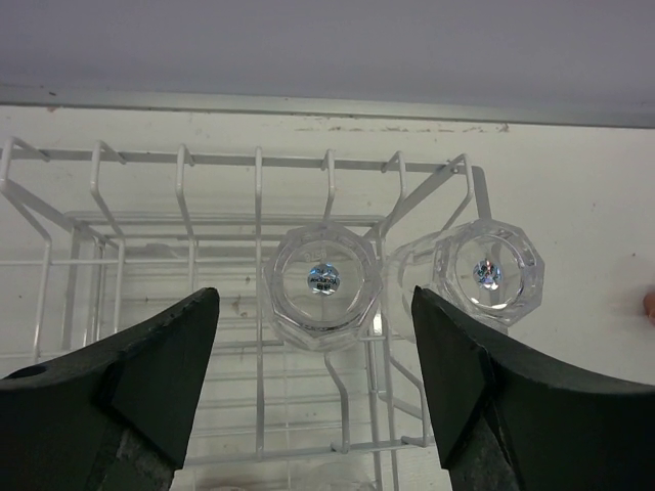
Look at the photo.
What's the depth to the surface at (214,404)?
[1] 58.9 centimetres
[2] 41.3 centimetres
[2]
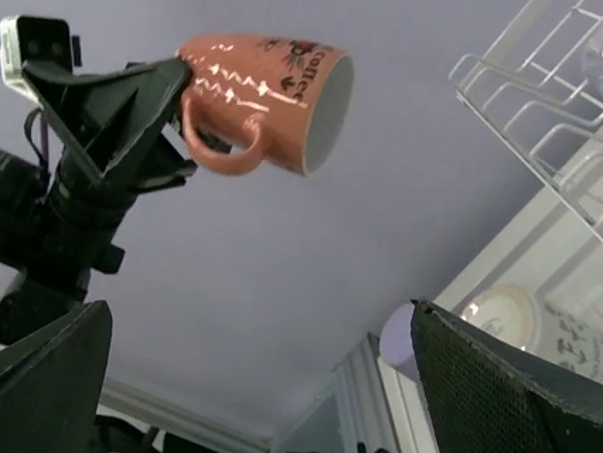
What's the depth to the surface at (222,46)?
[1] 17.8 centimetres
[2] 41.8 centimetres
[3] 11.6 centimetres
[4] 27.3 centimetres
[4]
